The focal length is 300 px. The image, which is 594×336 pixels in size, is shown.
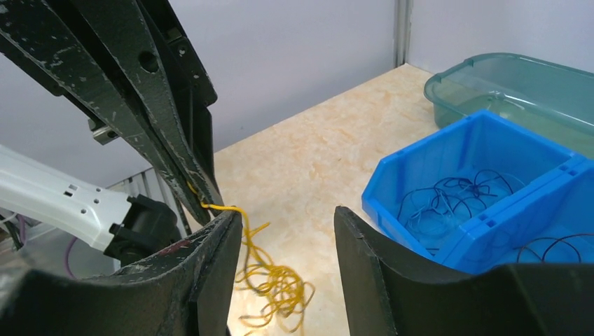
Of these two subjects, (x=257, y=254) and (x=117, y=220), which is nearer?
(x=117, y=220)

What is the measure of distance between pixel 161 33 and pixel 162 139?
64 millimetres

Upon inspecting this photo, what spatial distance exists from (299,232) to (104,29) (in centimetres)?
42.6

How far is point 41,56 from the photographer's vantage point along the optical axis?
12.0 cm

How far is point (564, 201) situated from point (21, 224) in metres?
0.931

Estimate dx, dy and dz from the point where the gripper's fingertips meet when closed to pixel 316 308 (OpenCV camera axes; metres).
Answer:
(0.031, 0.168, 0.263)

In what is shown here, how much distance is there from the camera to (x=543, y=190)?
35.3cm

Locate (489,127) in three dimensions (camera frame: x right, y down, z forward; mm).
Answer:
(302, -68, 470)

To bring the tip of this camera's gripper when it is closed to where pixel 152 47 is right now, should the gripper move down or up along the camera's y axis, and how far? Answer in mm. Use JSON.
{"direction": "up", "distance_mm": 74}

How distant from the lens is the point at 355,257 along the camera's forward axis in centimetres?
10.1

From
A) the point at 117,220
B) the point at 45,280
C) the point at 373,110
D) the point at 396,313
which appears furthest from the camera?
the point at 373,110

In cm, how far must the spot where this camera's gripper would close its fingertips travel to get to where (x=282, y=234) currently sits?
37.2

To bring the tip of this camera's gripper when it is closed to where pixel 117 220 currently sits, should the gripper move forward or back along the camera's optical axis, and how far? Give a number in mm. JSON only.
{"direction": "forward", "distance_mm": 225}

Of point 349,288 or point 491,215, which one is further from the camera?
point 491,215

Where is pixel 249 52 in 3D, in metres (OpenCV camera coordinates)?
(-0.107, -0.264, 0.680)

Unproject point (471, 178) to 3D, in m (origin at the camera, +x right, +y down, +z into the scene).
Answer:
(0.301, 0.014, 0.519)

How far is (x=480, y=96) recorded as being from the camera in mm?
678

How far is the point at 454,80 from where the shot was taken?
66.0 cm

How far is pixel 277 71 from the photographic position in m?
0.736

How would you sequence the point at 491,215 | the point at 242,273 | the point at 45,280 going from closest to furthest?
the point at 45,280, the point at 491,215, the point at 242,273

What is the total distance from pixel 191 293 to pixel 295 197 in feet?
1.610

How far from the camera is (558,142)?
549 millimetres

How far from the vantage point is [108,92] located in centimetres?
13.3

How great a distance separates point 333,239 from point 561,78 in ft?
1.783

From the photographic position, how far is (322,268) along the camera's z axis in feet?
1.488

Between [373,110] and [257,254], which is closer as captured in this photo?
[257,254]

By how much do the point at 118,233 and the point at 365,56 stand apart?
743 millimetres
